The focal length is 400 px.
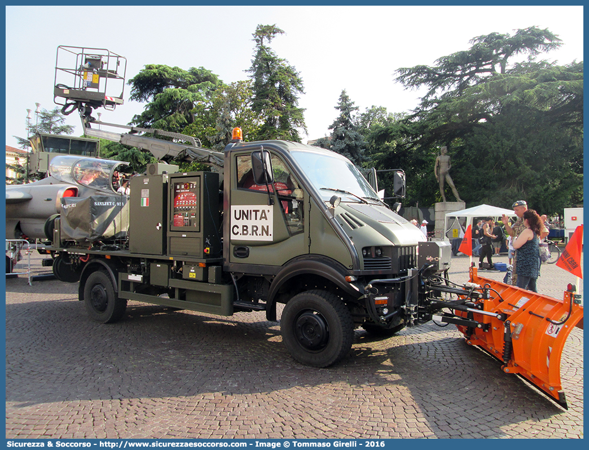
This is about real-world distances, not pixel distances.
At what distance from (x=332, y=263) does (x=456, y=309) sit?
1.55 meters

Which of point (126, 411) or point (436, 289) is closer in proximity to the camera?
point (126, 411)

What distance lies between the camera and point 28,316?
24.6ft

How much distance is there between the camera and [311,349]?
4777 mm

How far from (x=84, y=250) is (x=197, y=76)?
4194 centimetres

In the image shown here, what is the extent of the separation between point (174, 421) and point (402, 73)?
3450 cm

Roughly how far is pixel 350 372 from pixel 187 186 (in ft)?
11.3

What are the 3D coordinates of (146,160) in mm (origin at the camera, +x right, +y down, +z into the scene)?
(-14634, -6352, 40156)

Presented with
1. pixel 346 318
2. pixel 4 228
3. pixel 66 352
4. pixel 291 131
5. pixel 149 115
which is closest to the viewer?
pixel 346 318

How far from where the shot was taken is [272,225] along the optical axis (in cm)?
514

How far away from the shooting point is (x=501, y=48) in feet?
100

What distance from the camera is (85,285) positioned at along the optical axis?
740cm

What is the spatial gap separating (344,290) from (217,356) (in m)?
1.96

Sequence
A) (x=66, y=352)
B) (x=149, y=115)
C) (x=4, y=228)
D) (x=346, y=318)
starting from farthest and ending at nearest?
(x=149, y=115) → (x=4, y=228) → (x=66, y=352) → (x=346, y=318)

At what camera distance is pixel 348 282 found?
4453mm

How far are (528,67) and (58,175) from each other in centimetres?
3137

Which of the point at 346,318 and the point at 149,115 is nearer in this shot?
the point at 346,318

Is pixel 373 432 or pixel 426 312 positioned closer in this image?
pixel 373 432

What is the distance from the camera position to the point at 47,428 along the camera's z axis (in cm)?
343

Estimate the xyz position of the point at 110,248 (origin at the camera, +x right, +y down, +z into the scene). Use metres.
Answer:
(-3.29, 0.42, 7.25)

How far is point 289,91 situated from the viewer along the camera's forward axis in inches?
1128

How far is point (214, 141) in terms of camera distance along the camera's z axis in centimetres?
2619

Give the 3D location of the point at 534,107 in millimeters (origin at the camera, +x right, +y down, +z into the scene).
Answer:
(16928, -8255, 28547)
